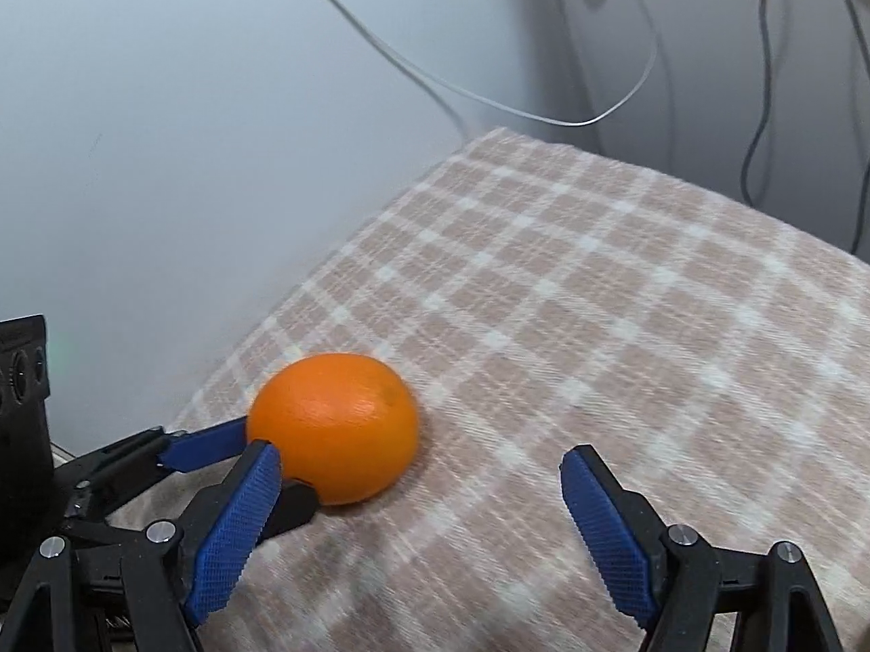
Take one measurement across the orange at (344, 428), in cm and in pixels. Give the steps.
Real span ≈ 6.3 cm
Endpoints: (287, 367), (394, 482)
Span in the image = √((394 − 287)² + (482 − 367)²) = 157 px
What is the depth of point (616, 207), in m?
0.217
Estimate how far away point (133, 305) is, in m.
0.238
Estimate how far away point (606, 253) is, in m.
0.201
